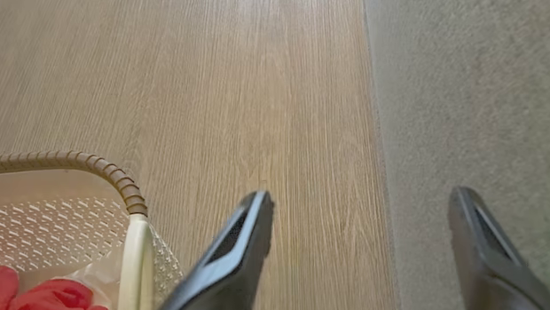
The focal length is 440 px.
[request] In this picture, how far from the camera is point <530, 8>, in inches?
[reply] 3.9 in.
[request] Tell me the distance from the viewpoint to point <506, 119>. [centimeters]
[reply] 11.0 cm.
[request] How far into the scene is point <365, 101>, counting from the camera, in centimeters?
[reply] 47.9 cm.
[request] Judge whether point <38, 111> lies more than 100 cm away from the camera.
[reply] No.
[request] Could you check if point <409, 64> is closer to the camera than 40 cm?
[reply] Yes.
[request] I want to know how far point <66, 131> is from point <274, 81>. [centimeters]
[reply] 23.5 cm.
